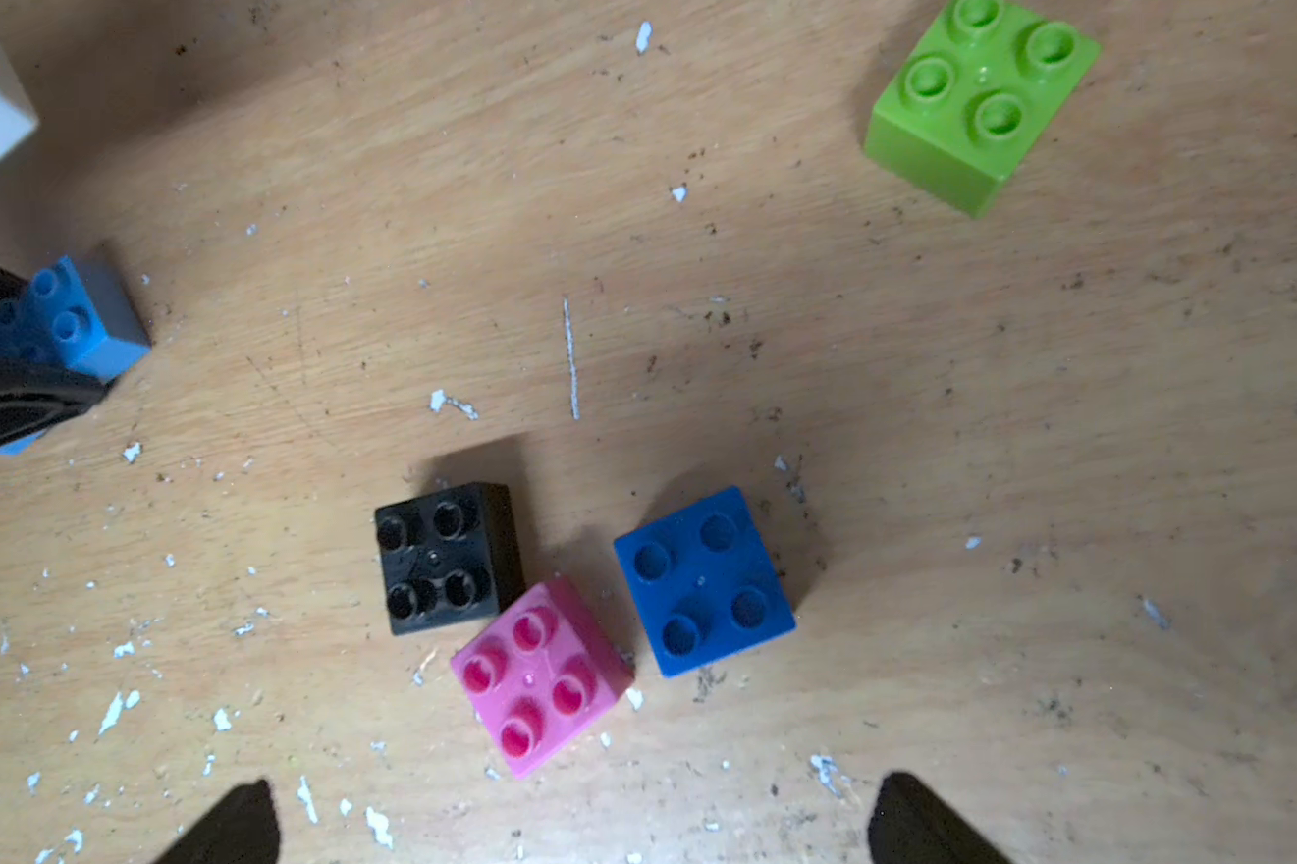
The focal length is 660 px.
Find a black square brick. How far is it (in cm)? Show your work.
Location: (447, 560)
Opposite edges: (382, 569), (515, 544)
Size in the image = sqrt((515 - 382)^2 + (569 - 544)^2) = 135 px
True size ≈ 3.5 cm
Depth = focal length * true size / size in the image = 660 * 3.5 / 135 = 17.1 cm
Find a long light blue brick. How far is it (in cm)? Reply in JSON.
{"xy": [82, 319], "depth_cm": 21.5}
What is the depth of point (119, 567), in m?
0.224
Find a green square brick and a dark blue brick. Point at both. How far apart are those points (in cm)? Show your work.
Green square brick: at (981, 94), depth ≈ 14.0 cm
Dark blue brick: at (704, 582), depth ≈ 14.7 cm
Gap in the image plane ≈ 11.3 cm
Depth gap = 14.7 - 14.0 = 0.7 cm
Straight-line distance = sqrt(gap in the image plane^2 + depth gap^2) = sqrt(11.3^2 + 0.7^2) = 11.3 cm
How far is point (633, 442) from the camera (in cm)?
17.5
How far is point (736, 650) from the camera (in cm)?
14.3
